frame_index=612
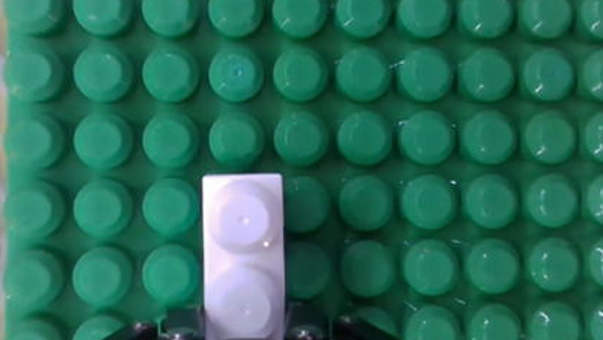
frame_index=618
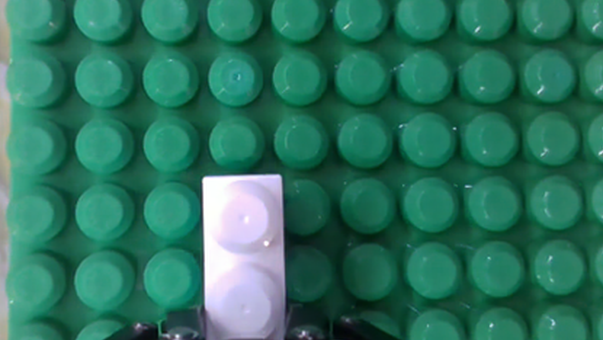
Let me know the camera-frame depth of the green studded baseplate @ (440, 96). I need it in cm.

approx. 32.7 cm

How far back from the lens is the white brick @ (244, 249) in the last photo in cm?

approx. 19.7 cm

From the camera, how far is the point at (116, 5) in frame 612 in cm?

approx. 24.9 cm

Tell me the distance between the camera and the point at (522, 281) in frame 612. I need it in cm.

approx. 27.8 cm

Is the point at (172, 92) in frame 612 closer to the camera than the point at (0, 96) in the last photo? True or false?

true

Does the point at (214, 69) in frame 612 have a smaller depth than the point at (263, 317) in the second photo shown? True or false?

false

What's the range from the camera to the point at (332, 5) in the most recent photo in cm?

approx. 32.8 cm

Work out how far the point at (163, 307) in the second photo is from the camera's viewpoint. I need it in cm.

approx. 30.9 cm

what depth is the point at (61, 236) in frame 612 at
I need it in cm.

approx. 25.0 cm

